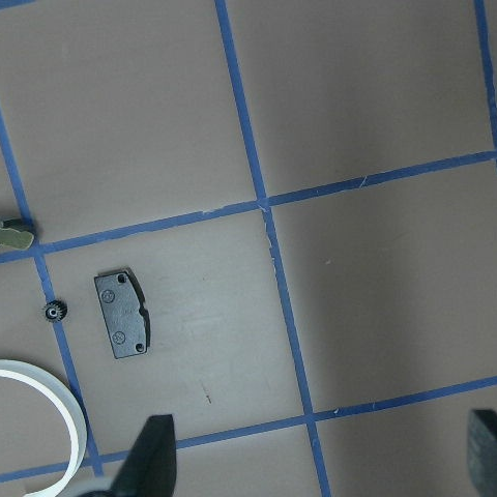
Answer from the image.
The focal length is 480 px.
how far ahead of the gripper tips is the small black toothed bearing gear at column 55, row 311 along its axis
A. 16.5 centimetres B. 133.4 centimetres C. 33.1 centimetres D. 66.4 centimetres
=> C
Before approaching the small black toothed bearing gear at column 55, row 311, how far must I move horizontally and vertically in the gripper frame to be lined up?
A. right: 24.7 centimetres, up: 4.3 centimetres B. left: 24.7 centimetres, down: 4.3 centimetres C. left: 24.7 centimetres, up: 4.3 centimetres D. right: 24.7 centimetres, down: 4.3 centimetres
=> B
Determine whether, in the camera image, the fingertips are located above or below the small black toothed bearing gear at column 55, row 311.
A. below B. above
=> A
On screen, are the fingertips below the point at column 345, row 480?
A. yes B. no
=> B
